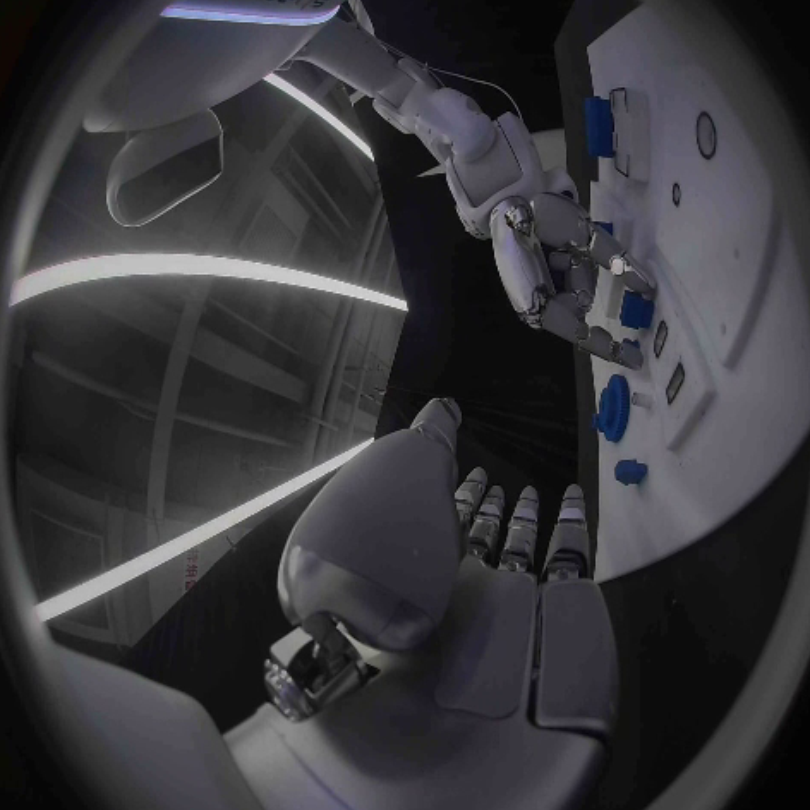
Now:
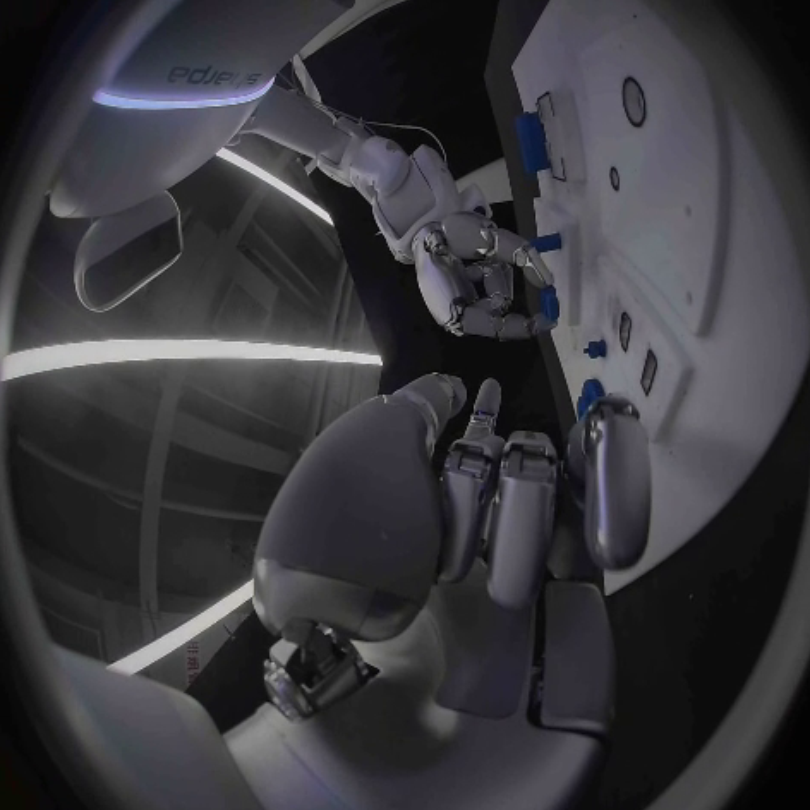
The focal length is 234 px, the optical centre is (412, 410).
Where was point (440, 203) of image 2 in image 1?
moved
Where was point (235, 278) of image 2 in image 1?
[267, 201]
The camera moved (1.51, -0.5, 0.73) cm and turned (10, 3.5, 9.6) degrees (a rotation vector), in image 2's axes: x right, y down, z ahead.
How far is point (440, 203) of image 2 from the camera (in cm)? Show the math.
Same point in image 1: it moved, so can't triangulate
Depth by eye ≈ 21.3 cm
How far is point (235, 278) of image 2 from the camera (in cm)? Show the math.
Same point in image 1: (267, 201)
Lens distortion: too large to triangulate
Depth by eye ≈ 205.0 cm
